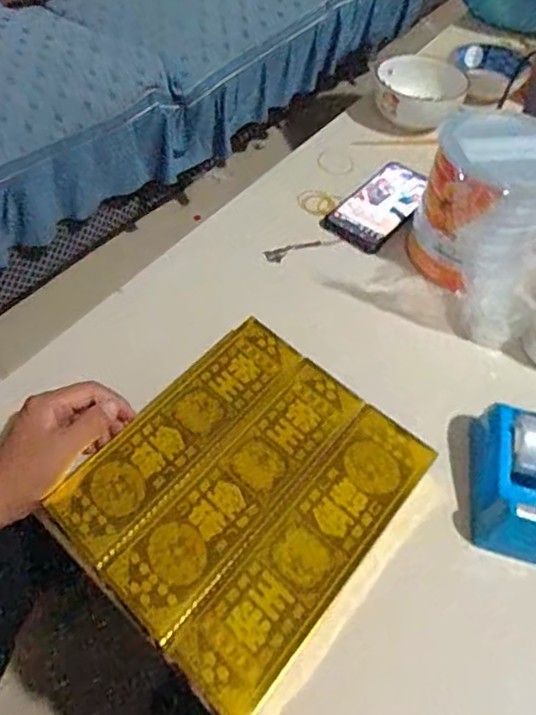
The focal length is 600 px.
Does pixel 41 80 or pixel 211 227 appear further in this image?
pixel 41 80

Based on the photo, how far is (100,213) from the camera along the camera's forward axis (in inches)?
47.62

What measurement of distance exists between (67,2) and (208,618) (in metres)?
1.391

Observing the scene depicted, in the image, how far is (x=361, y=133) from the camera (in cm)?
83.5

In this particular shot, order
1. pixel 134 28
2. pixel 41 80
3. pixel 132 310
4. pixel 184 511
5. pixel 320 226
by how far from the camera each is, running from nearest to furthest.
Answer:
pixel 184 511
pixel 132 310
pixel 320 226
pixel 41 80
pixel 134 28

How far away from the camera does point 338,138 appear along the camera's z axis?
32.83 inches

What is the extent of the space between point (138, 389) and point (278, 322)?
16.9 centimetres

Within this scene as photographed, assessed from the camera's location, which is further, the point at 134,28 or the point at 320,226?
the point at 134,28

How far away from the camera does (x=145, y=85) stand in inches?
42.95

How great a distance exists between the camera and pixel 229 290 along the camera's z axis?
67.3cm

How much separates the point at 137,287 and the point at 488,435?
14.51 inches

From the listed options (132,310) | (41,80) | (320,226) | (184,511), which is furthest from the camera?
(41,80)

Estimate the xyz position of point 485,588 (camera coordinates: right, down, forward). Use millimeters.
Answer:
(160, 167, 525)

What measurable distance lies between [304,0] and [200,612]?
127.1cm

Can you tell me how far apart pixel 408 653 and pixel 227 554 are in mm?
151

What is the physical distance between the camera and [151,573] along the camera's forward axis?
46.3 cm

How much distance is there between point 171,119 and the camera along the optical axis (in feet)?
3.820

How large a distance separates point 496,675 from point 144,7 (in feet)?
4.170

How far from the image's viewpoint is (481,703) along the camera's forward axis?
0.495 metres

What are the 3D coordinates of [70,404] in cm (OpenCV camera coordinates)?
(-16.6, 3.6, 49.7)

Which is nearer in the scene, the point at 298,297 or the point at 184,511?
the point at 184,511

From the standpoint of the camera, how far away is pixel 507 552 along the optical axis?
0.532 m

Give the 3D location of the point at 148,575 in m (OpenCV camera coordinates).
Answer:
(-0.089, 0.151, 0.463)
